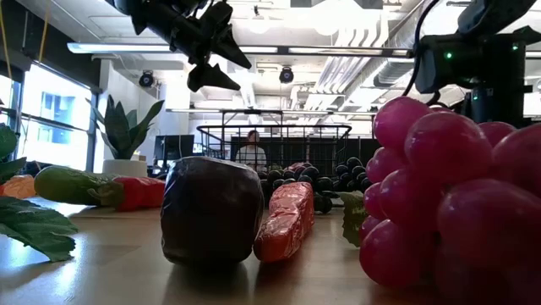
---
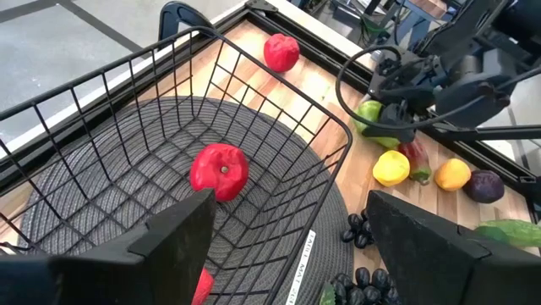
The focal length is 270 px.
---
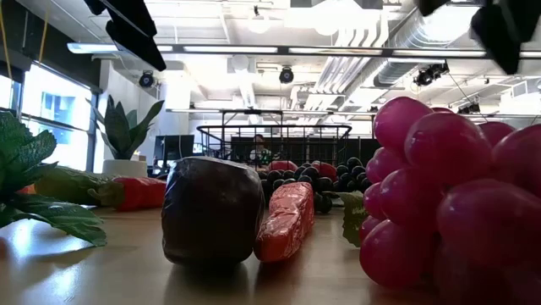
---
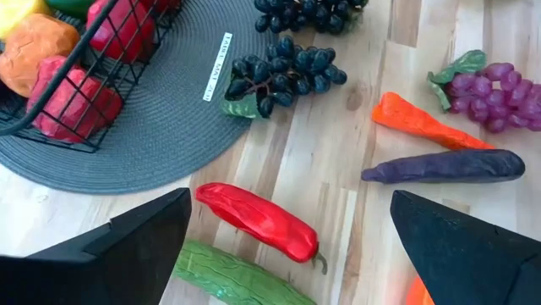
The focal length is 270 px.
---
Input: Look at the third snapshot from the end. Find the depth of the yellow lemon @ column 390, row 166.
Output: The estimated depth of the yellow lemon @ column 390, row 166 from the camera is 0.436 metres.
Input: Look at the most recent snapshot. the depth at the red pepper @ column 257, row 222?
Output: From the lens, the red pepper @ column 257, row 222 is about 0.253 metres away.
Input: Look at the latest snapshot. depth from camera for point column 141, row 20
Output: In camera coordinates, point column 141, row 20 has a depth of 0.282 metres.
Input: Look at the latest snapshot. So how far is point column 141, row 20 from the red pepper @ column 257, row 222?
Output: The distance from point column 141, row 20 to the red pepper @ column 257, row 222 is 0.237 metres.
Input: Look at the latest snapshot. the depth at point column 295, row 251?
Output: The range from the camera to point column 295, row 251 is 0.249 metres.
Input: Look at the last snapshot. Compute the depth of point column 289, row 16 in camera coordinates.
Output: The estimated depth of point column 289, row 16 from the camera is 0.316 metres.
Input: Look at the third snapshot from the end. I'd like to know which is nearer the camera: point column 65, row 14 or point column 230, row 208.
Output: Between point column 65, row 14 and point column 230, row 208, the one more in the foreground is point column 230, row 208.
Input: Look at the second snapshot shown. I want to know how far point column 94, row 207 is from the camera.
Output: The distance from the camera to point column 94, row 207 is 0.282 metres.
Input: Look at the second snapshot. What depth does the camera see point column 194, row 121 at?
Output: The camera is separated from point column 194, row 121 by 0.388 metres.
